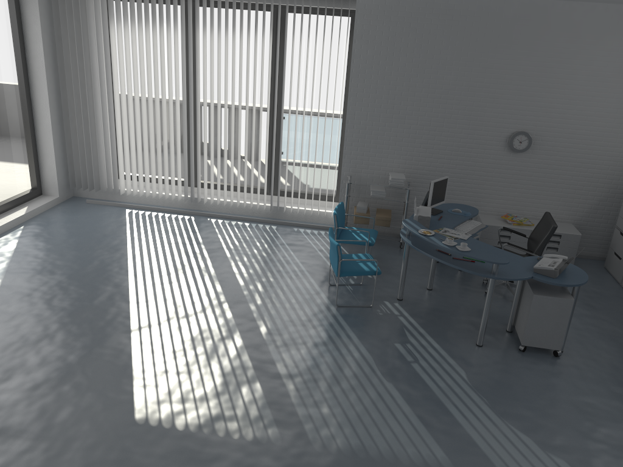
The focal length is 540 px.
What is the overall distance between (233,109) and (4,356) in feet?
14.3

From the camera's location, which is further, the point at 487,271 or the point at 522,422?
the point at 487,271

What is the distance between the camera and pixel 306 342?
4.99 metres

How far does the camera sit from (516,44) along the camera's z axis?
6.62m

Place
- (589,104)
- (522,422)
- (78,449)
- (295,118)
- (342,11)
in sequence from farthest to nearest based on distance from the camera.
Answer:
1. (295,118)
2. (342,11)
3. (589,104)
4. (522,422)
5. (78,449)

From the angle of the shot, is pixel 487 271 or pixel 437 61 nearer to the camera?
pixel 487 271

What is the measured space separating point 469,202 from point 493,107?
130 centimetres

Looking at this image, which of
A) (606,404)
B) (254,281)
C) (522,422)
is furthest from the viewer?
(254,281)

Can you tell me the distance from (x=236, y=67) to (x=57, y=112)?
267 cm

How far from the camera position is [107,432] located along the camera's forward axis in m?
3.76

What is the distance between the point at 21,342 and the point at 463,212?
4.85 metres

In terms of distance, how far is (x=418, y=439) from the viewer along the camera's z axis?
153 inches

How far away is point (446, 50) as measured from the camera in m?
6.76

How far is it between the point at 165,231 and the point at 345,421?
13.8 feet

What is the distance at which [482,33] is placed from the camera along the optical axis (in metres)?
6.63

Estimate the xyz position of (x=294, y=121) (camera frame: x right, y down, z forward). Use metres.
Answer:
(-0.25, -1.65, 7.93)

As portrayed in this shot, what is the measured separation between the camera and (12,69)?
7225 millimetres

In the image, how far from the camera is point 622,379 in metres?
4.77

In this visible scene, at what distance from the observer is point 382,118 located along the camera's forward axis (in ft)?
23.5

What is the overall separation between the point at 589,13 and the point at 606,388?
439cm

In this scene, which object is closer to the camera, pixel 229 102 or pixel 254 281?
pixel 254 281

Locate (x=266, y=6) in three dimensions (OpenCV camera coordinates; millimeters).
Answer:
(-610, -3092, 7362)

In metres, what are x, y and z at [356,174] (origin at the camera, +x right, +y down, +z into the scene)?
(0.63, -0.81, 7.47)
